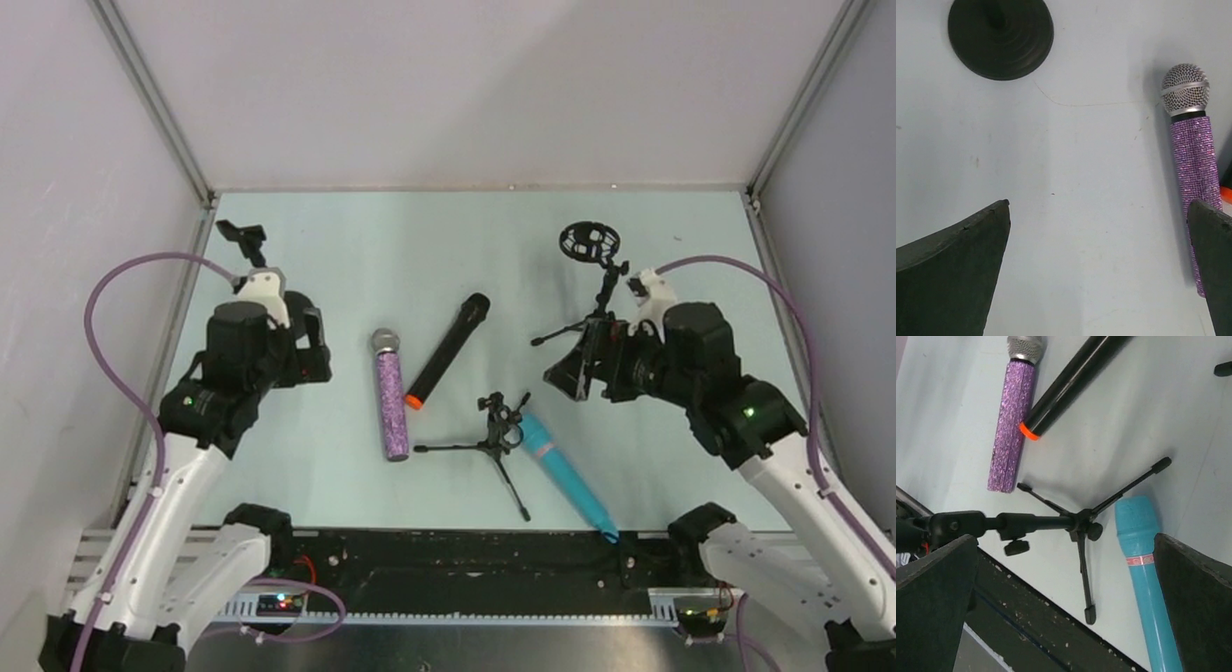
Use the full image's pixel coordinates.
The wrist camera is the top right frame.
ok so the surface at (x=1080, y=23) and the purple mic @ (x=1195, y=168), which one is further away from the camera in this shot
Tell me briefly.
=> I think the surface at (x=1080, y=23).
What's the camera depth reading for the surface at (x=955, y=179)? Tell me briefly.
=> 33.1 centimeters or so.
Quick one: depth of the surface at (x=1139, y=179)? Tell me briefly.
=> Its depth is about 32.3 centimeters.
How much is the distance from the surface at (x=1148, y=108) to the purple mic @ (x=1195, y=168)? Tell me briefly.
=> Around 8.6 centimeters, point to point.
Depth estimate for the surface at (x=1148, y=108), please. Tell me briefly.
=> It's about 32.8 centimeters away.
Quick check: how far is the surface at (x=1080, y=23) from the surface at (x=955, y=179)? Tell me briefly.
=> The distance is about 21.9 centimeters.
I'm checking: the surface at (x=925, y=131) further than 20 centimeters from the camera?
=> yes
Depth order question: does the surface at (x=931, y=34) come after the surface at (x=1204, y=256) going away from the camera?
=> yes
